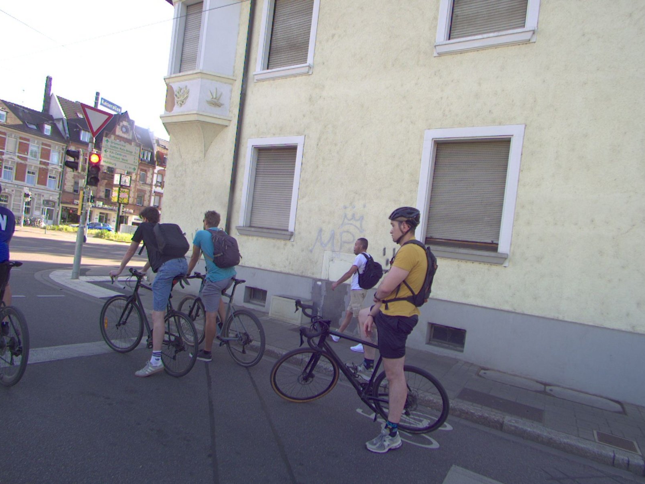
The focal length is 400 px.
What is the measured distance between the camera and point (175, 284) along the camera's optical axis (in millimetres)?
4432

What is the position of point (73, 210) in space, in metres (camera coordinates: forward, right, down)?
(55.73, -35.08, -4.28)

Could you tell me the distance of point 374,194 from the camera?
729 centimetres

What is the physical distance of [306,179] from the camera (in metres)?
8.10

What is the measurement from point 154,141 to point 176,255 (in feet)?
232

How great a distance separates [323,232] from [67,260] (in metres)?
11.6

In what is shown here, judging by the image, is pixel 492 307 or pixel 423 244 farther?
pixel 492 307

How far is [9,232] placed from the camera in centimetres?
375

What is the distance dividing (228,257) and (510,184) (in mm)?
4361

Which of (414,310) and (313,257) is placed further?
(313,257)

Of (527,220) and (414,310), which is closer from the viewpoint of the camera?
(414,310)

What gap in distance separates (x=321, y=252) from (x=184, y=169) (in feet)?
14.9

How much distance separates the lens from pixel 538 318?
578 centimetres

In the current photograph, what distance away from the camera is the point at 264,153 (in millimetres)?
8897

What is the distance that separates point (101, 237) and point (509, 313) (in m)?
33.7

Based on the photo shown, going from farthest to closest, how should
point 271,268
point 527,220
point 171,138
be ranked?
point 171,138 > point 271,268 > point 527,220

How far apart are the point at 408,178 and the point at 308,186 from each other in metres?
2.08

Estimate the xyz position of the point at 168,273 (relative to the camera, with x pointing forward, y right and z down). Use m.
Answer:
(4.24, -1.66, 0.33)

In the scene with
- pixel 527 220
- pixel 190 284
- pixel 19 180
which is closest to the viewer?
pixel 190 284

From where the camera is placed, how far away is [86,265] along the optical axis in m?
13.7

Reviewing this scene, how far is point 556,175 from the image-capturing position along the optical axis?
19.3 ft

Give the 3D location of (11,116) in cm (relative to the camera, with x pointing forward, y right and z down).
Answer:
(5062, -3973, -1538)

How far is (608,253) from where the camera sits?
5.49m
